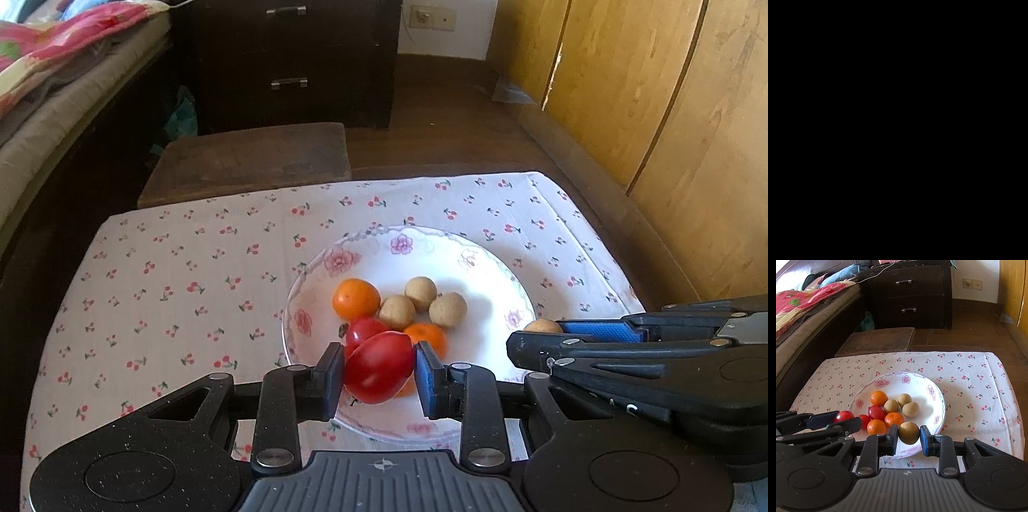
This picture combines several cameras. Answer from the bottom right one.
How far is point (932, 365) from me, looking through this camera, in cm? 36 cm
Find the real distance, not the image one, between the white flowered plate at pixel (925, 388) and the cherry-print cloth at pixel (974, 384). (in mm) 113 mm
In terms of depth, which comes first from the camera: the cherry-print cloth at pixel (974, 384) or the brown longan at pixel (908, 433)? The brown longan
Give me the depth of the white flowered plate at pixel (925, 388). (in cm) 29 cm
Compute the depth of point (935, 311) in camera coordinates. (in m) 0.84 m
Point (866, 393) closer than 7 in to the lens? No
